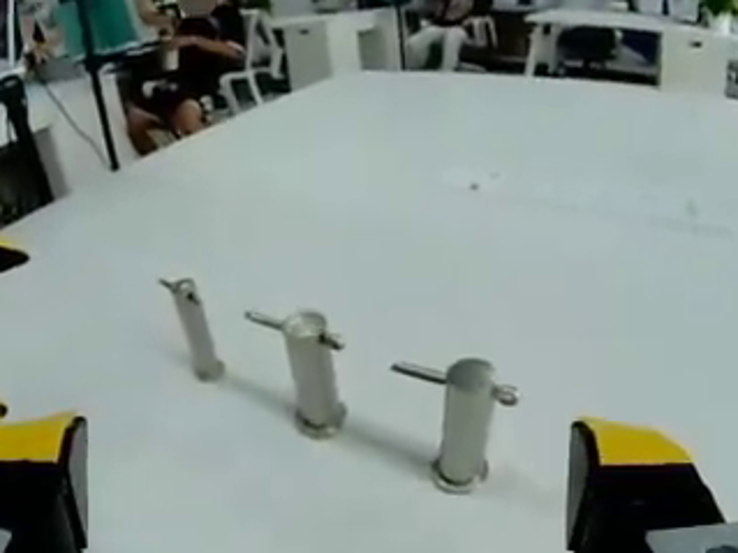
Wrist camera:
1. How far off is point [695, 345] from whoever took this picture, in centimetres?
About 25.5 cm from the camera.
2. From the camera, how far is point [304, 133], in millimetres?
Estimated at 672 mm.
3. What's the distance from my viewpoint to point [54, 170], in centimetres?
Estimated at 180.9 cm.
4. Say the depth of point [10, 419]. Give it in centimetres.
Close to 23.2 cm.
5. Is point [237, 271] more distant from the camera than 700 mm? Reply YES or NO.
NO.
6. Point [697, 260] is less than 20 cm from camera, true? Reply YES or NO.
NO.
